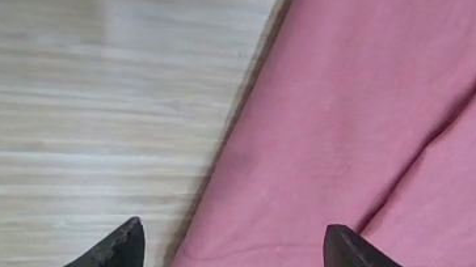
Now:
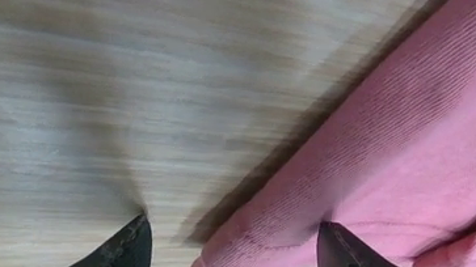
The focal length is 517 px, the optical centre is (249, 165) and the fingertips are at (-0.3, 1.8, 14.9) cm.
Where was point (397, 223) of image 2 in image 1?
[298, 244]
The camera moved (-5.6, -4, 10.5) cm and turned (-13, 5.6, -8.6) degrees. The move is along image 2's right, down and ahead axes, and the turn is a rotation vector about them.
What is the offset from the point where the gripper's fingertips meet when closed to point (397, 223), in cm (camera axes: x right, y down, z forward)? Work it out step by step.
Match in image 1: (298, 244)
Lens distortion: small
With the camera's turn undone = (298, 244) rotated by (13, -5.6, 8.6) degrees = (244, 129)
Parallax in x = 244 - 397 = -153 px
Pixels from centre = 244 - 249 = -5 px
Depth = (focal length * move right - pixels from centre * move ahead) / parallax = (517 * (-5.6) - (-5) * 10.5) / (-153) = (-2895.2 - (-52.5)) / (-153) = -2842.7 / (-153) = 18.6 cm
Right of the camera = (x - centre x) * depth / focal length = (397 - 249) * 18.6 / 517 = 5.3 cm
Down from the camera = (y - centre y) * depth / focal length = (223 - 165) * 18.6 / 517 = 2.1 cm
From the fingertips = (right, down, depth) - fingertips = (5.3, 2.1, 18.6) - (-0.3, 1.8, 14.9) = (5.6, 0.3, 3.7) cm
Would the fingertips close on that exact spot? no
